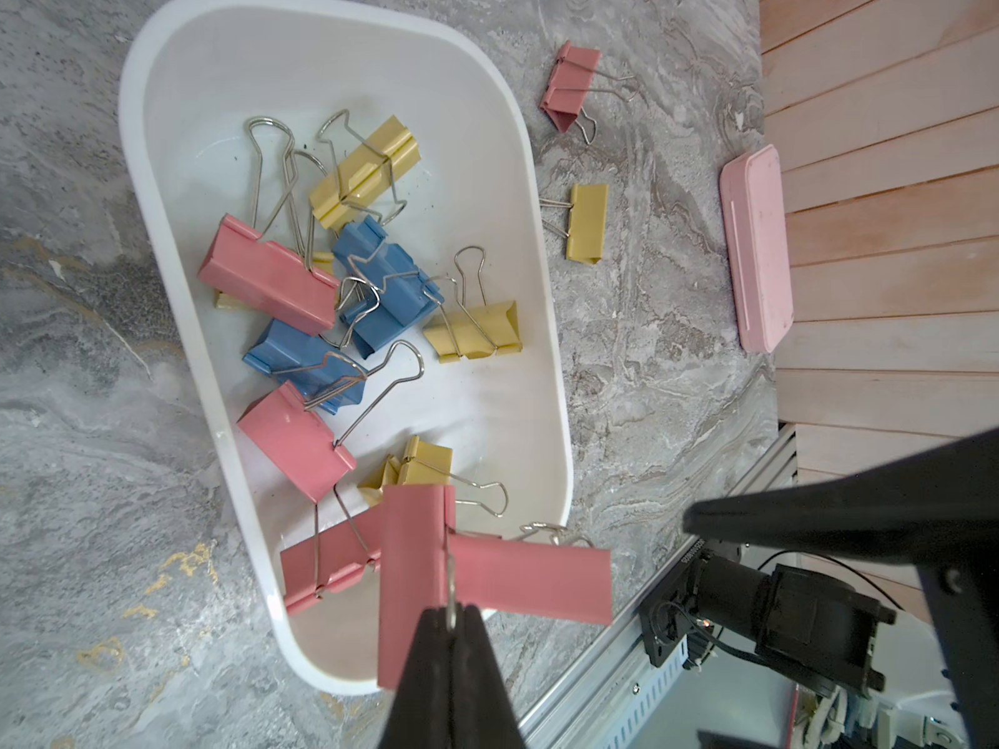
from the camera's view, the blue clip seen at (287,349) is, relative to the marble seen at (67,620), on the right.
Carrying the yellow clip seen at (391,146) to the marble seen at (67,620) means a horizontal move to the left in the frame.
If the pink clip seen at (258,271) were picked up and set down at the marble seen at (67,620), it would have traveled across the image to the left.
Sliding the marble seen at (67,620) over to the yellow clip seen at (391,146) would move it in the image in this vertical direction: up.
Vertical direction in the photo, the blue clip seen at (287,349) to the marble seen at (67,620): down.
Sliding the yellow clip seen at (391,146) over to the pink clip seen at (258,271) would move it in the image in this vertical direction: down.
